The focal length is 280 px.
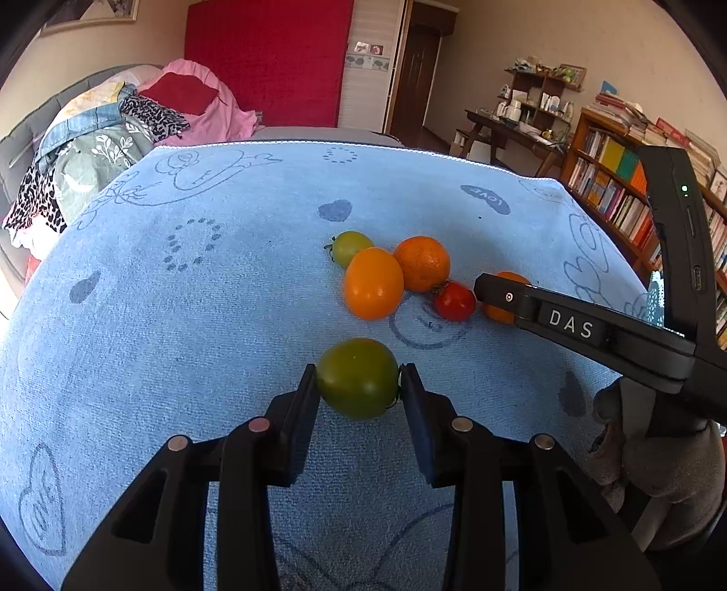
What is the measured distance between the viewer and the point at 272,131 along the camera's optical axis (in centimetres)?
169.2

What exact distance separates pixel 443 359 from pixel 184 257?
7.65 inches

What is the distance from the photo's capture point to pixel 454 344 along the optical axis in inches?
6.56

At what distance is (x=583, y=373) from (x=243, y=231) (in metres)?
0.29

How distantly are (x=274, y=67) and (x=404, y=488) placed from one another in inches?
123.09

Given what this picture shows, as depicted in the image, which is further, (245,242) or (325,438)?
(245,242)

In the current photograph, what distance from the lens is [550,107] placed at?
4.429ft

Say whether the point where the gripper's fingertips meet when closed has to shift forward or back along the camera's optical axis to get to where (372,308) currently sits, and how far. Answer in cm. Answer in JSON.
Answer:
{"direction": "forward", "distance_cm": 2.7}

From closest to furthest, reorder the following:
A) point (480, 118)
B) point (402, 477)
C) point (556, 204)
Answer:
point (402, 477), point (556, 204), point (480, 118)

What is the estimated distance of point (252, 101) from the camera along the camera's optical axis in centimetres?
214.2

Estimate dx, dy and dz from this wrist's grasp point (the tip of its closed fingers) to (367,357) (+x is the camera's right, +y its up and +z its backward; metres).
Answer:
(0.003, 0.013, 0.025)

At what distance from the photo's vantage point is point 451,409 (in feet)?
0.27

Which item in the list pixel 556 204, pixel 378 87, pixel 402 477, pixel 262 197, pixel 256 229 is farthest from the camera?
pixel 378 87

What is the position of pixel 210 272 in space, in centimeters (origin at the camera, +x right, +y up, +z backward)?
(-10.4, 1.9, -17.3)

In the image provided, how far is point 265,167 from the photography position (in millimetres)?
289

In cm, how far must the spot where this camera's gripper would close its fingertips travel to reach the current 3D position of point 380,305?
4.3

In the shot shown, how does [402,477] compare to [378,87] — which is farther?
[378,87]

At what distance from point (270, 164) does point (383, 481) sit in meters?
0.33

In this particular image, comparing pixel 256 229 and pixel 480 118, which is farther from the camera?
pixel 480 118

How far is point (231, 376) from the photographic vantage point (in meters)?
0.13

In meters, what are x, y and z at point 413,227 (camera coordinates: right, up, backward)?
(0.048, 0.066, -0.246)

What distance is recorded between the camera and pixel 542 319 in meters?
0.10

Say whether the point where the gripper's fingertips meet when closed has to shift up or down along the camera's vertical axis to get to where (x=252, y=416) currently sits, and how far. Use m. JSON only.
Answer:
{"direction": "down", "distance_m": 0.021}

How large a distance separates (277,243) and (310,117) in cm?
288.7

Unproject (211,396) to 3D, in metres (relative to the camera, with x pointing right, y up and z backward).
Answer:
(-0.075, -0.048, -0.120)

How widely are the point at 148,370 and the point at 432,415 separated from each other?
145mm

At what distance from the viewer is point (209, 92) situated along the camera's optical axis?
116.5 cm
